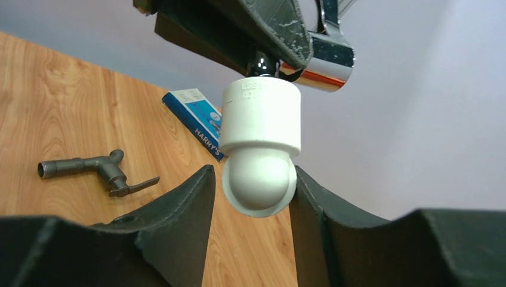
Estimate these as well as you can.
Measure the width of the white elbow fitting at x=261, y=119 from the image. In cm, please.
3.5 centimeters

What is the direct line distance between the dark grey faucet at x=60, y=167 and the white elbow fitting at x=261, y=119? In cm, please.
31.2 centimeters

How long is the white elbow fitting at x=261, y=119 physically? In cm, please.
6.0 centimeters

